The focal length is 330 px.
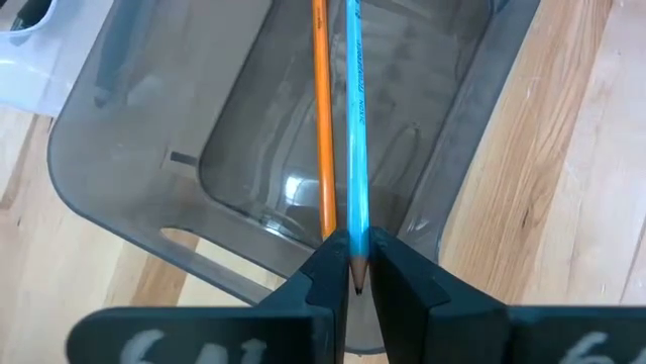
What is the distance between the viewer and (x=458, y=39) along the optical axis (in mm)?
181

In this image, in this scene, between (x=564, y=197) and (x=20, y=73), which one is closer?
(x=564, y=197)

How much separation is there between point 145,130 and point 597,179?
25.1 cm

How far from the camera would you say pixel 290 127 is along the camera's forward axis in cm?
18.4

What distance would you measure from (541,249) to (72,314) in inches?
10.31

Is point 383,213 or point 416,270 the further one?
point 383,213

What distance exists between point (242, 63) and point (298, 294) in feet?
0.521

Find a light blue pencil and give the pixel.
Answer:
(352, 120)

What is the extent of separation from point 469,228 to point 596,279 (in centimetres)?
6.6

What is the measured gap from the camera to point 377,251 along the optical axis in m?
0.090

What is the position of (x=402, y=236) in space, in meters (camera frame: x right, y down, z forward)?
(0.040, 0.027, 0.173)

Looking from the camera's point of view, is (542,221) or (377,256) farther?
(542,221)

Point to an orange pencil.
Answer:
[323, 120]

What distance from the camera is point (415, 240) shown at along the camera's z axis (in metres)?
0.173

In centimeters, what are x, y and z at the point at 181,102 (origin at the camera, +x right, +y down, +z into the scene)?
(-8.6, -4.9, 19.2)

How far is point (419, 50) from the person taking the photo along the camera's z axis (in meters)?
0.182

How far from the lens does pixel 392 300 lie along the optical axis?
78mm

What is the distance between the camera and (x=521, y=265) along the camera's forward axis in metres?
0.167

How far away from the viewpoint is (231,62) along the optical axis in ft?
0.610
